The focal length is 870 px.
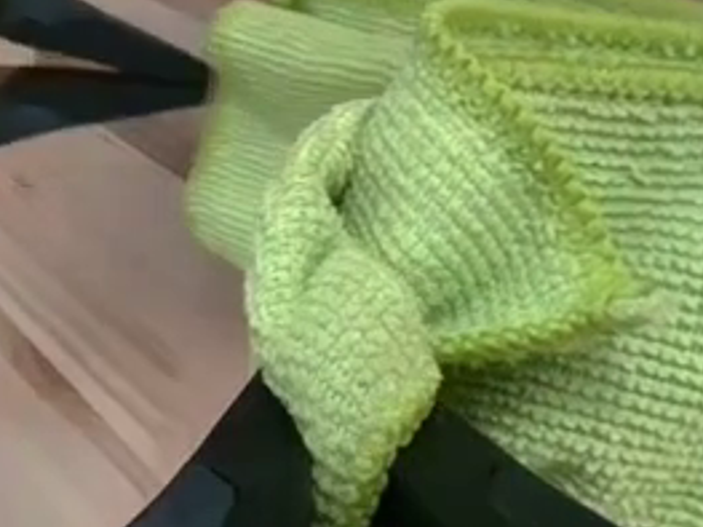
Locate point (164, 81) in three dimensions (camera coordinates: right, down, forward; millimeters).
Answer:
(-48, -47, 217)

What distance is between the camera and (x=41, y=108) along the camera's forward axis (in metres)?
0.20

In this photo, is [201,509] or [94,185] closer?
[201,509]

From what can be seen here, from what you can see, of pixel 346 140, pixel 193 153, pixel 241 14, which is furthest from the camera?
pixel 193 153

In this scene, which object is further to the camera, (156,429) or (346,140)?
(156,429)

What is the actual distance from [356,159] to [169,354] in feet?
0.52

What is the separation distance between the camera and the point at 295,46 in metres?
0.19

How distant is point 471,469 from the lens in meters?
0.07

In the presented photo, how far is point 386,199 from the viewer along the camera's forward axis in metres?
0.11

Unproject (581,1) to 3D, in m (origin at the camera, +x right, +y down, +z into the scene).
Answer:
(0.043, -0.050, 0.170)

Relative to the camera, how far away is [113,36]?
0.687 ft

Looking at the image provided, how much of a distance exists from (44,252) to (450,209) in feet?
0.73

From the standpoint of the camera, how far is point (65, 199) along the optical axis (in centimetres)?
28.4

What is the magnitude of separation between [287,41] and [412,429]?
0.428 feet

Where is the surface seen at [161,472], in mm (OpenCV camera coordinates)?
(-58, 63, 258)

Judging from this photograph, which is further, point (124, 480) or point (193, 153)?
point (124, 480)

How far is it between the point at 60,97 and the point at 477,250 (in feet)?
0.44

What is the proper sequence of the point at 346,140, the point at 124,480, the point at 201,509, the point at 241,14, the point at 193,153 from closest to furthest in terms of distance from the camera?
1. the point at 201,509
2. the point at 346,140
3. the point at 241,14
4. the point at 193,153
5. the point at 124,480

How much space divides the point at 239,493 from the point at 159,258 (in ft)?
0.64

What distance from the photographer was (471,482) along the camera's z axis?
0.235 feet

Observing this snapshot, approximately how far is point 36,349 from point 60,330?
0.02 meters

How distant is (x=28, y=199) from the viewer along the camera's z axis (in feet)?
0.98

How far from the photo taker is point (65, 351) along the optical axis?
0.29 metres
